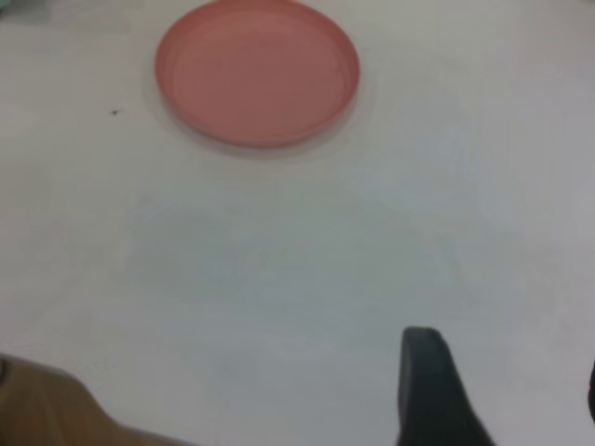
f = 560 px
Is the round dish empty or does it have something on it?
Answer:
It is empty
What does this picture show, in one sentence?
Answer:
A reddish-pink round plate sits on a pale tabletop, with dark gripper fingers at the lower right and a brown object at the lower left.
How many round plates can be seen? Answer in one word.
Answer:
One
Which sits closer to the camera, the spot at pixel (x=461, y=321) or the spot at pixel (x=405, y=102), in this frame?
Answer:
the spot at pixel (x=461, y=321)
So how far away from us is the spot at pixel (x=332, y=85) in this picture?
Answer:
57.2 centimetres
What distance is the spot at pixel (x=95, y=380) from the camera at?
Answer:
41.3 centimetres
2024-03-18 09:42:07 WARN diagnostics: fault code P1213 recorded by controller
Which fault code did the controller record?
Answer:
P1213
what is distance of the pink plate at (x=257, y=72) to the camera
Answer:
57.7 centimetres
